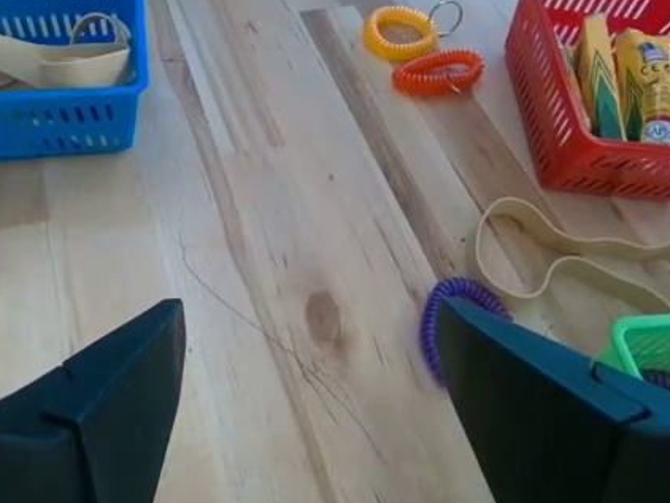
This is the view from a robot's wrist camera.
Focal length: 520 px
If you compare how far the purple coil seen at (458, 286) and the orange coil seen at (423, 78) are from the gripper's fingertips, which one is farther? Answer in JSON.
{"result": "orange coil"}

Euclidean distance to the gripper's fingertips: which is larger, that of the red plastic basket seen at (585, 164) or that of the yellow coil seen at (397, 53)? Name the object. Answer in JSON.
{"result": "yellow coil"}

